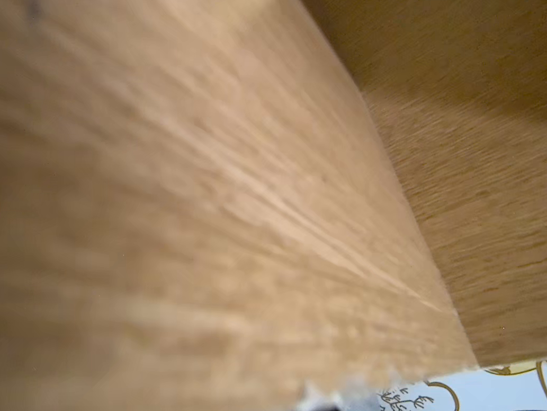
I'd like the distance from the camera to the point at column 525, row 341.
about 6.1 inches
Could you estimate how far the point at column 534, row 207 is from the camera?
about 6.4 inches
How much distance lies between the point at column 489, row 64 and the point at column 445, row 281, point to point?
about 3.9 inches
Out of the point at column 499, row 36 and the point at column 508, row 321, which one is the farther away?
the point at column 499, row 36
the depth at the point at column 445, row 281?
about 6.8 inches
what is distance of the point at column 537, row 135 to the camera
about 6.7 inches
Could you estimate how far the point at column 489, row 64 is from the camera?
about 7.4 inches
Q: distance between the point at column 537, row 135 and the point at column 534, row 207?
about 1.2 inches
